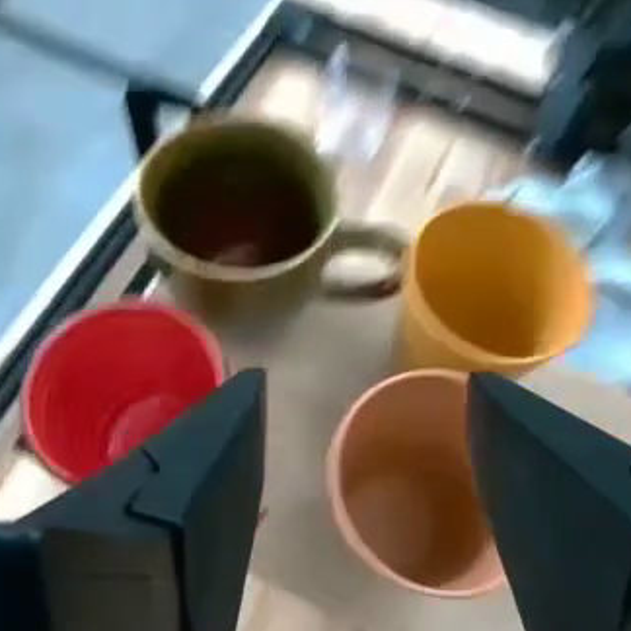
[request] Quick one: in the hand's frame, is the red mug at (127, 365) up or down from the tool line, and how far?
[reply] Down 8.1 cm
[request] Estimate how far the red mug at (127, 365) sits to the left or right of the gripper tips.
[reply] Left 10.3 cm
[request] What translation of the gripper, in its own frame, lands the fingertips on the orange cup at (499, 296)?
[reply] Right 8.2 cm, down 5.8 cm, forward 21.0 cm
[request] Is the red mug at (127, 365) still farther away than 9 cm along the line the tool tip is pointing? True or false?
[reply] True
